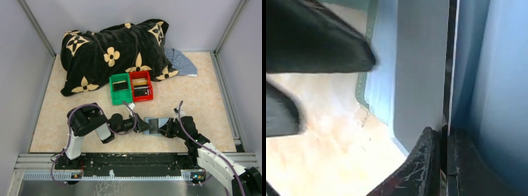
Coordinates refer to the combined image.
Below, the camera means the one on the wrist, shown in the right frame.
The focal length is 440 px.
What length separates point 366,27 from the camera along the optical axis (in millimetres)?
205

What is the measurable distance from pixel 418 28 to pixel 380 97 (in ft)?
0.156

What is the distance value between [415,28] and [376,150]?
0.083m

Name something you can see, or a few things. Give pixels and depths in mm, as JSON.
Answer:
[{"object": "grey credit card", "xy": [425, 31], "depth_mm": 148}]

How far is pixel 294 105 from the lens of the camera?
0.137 metres

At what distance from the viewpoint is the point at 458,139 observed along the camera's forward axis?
129 mm

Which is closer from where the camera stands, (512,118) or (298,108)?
(512,118)

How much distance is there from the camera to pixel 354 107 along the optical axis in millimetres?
231

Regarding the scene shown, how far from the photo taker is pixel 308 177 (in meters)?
0.278

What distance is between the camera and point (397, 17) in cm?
17.1

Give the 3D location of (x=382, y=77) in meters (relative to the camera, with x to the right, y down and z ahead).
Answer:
(-0.005, -0.009, 0.189)

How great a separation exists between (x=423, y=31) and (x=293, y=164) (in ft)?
0.565

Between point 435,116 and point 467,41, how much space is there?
0.030 metres

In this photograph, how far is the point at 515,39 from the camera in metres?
0.114

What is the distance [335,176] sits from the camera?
0.254 metres

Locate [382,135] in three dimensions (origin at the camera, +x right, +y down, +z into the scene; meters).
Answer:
(-0.006, 0.018, 0.215)

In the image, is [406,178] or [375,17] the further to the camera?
[375,17]

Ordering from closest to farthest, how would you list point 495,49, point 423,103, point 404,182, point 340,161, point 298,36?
point 404,182 < point 495,49 < point 423,103 < point 298,36 < point 340,161
